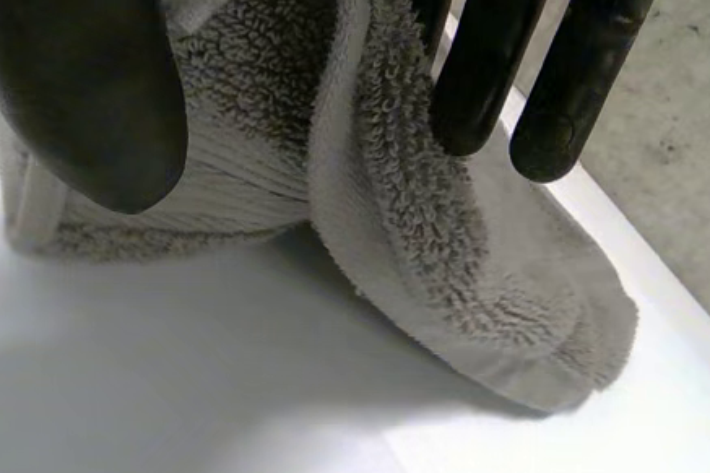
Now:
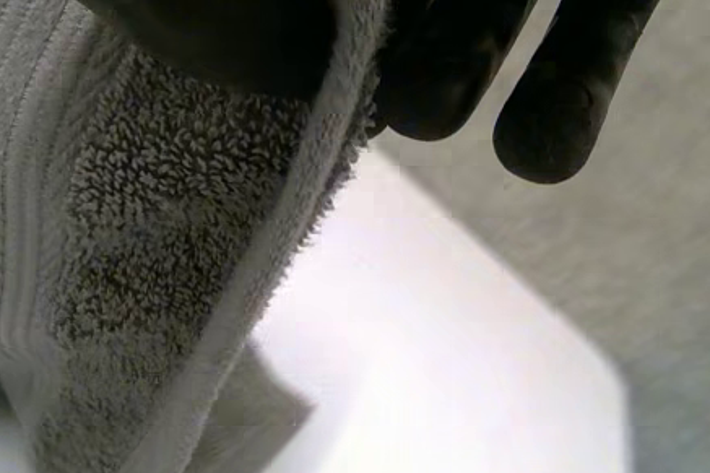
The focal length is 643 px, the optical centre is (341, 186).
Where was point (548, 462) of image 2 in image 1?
out of view
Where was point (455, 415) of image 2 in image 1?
out of view
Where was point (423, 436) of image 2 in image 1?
out of view
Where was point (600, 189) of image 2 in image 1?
out of view
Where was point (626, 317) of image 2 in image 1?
out of view
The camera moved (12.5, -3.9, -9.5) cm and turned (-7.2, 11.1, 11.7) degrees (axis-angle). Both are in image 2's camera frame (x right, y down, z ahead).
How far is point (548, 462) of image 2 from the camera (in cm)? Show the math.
Same point in image 1: out of view, so can't triangulate
Estimated depth ≈ 49.9 cm
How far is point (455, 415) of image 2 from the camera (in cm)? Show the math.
Same point in image 1: out of view, so can't triangulate
Estimated depth ≈ 46.5 cm
